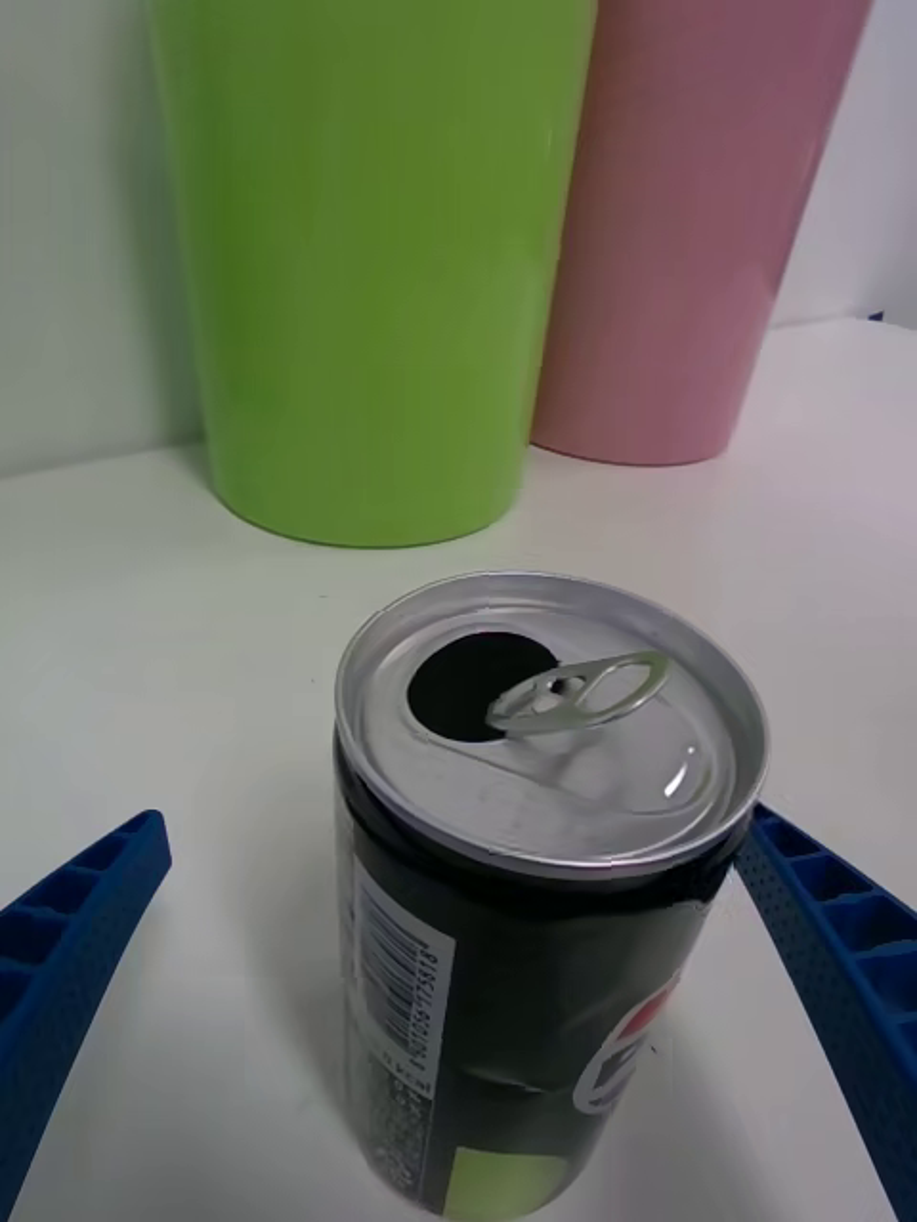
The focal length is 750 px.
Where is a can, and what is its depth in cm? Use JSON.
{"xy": [530, 829], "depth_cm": 7.9}
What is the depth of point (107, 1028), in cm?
15.5
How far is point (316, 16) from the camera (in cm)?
20.8
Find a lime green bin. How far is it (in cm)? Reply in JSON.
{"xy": [371, 249], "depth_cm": 24.6}
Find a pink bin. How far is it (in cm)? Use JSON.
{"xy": [698, 159], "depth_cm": 31.7}
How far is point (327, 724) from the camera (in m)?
0.23
